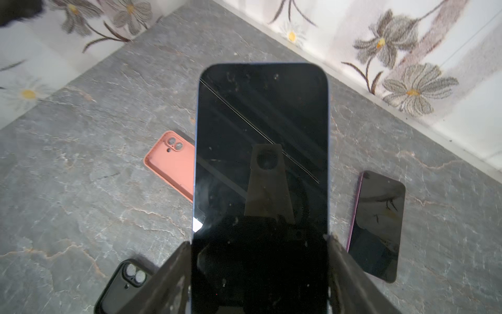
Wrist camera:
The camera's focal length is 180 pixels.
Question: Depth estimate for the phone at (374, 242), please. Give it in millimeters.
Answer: Estimated at 268 millimeters.

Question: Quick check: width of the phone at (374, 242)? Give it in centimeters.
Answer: Around 7.4 centimeters across.

